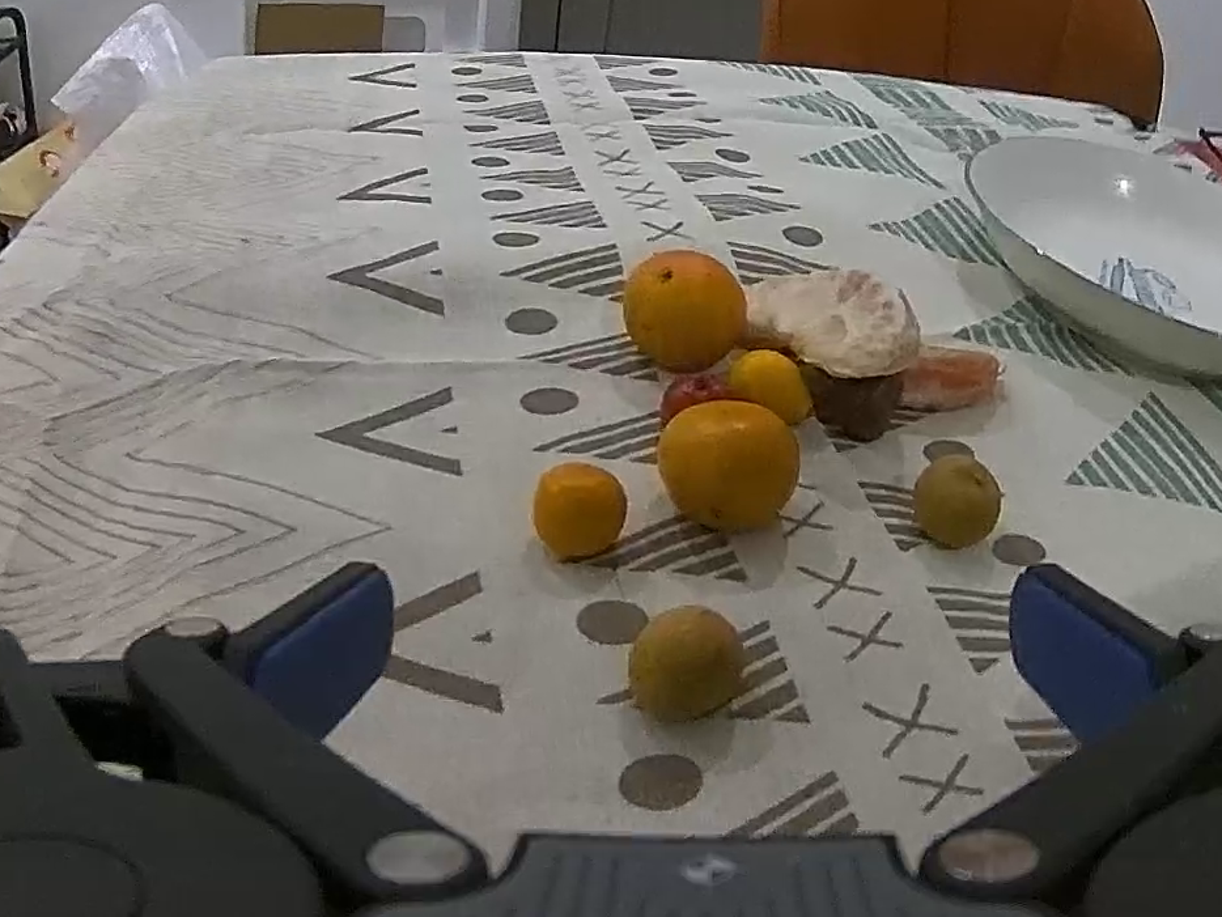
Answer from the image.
Q1. right or left: where does the yellowish fruit at (687, 662) have to go to get to the empty white bowl at (1162, 274)?
[A] left
[B] right
A1. B

Q2. Is the empty white bowl at (1162, 274) positioned on the right or on the left of the peeled citrus, as seen in the image?
[A] right
[B] left
A2. A

Q3. With respect to the image's vertical axis, is the peeled citrus displaced down or up from the yellowish fruit at (687, 662)?
[A] up
[B] down
A3. A

Q4. Measured from the camera, is the peeled citrus farther or closer than the empty white bowl at (1162, 274)?
[A] closer
[B] farther
A4. A

